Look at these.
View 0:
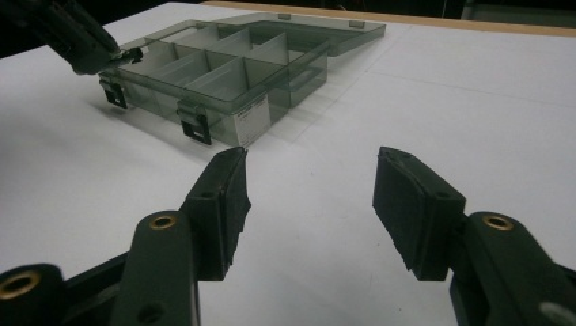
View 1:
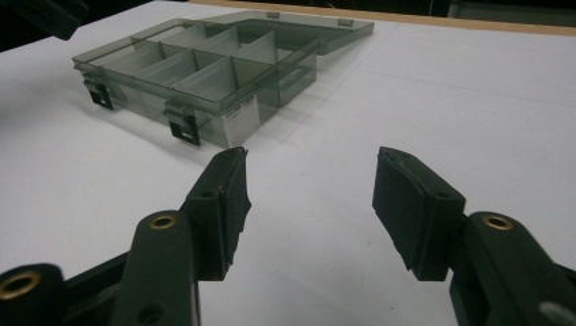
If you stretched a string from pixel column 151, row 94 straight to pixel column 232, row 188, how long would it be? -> 17.1cm.
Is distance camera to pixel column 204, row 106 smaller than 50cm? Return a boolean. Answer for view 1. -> True
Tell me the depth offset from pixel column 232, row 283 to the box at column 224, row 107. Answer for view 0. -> 5.1cm.
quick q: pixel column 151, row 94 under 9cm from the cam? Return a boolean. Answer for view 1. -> False
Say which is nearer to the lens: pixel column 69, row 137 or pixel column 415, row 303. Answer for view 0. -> Pixel column 415, row 303.
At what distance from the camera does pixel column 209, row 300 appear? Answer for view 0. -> 13.6cm.
